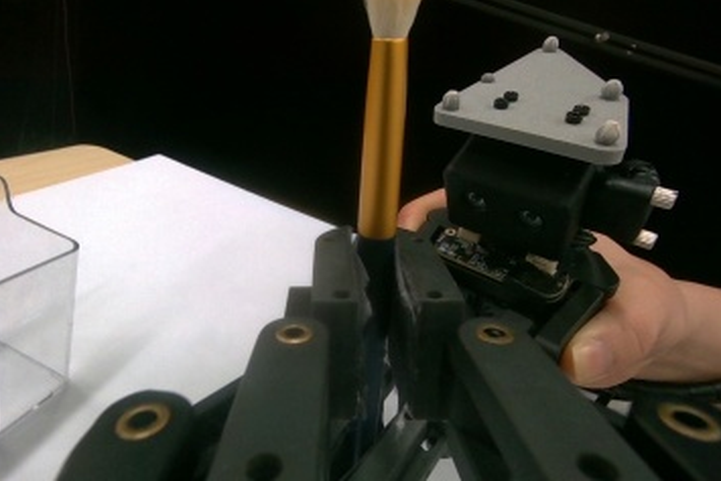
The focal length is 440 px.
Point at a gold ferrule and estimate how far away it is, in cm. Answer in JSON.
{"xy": [388, 57], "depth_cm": 8.3}
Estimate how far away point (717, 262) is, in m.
0.90
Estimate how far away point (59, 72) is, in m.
1.22
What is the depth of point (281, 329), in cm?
7.1
